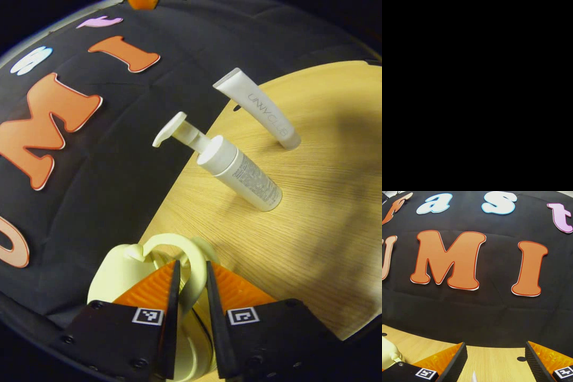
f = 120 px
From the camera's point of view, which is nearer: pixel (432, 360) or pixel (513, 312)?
pixel (432, 360)

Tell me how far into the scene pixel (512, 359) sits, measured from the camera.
approx. 51.8 centimeters

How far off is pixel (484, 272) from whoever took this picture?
approx. 58.5 centimeters

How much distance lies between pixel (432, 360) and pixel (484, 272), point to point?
approx. 52.3 centimeters

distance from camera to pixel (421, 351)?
approx. 52.0 centimeters

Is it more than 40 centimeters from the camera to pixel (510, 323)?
yep

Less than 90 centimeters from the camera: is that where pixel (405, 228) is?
yep

